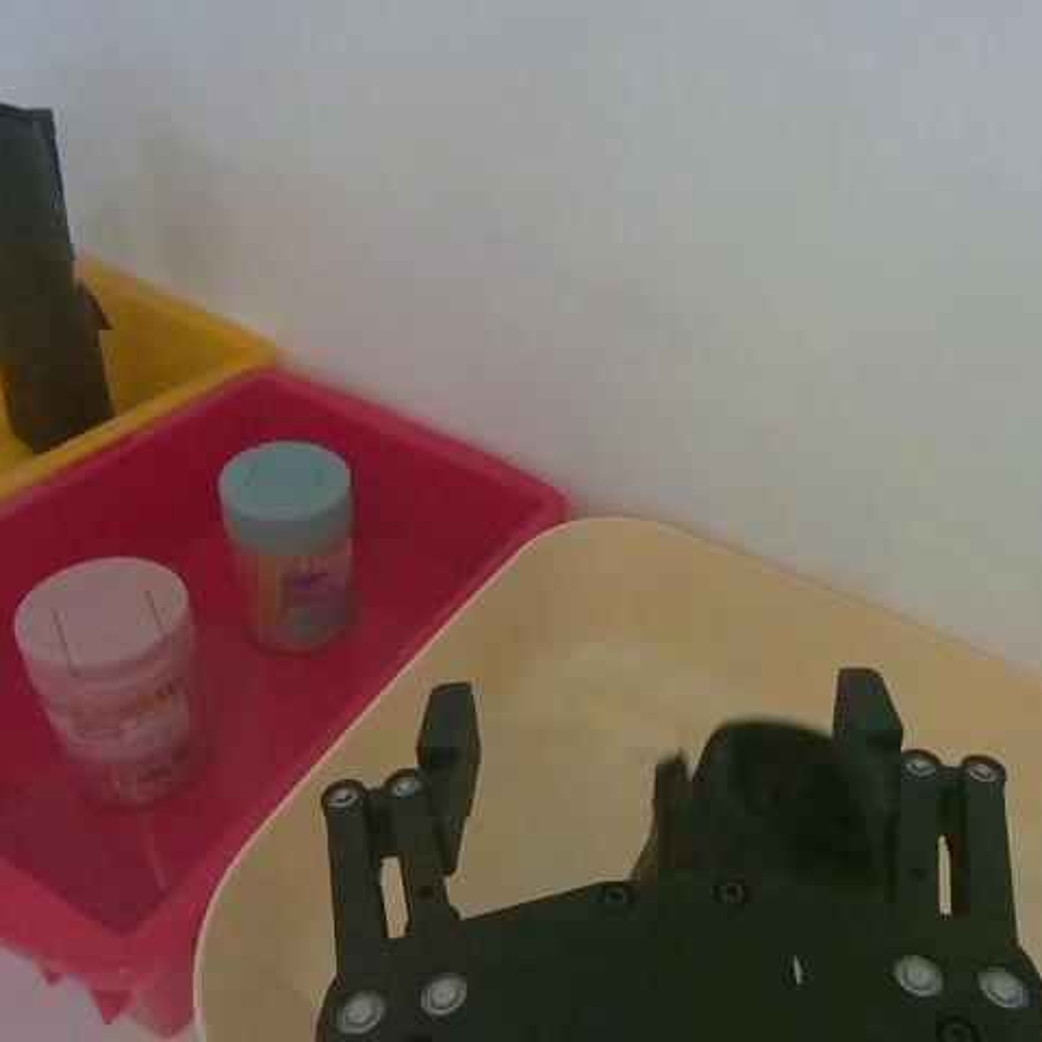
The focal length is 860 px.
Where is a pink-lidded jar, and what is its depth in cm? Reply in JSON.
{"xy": [105, 630], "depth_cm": 26.3}
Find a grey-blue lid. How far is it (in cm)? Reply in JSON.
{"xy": [283, 489], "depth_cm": 32.7}
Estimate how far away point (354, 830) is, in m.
0.140
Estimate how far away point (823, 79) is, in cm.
25.8
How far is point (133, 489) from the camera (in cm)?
35.9
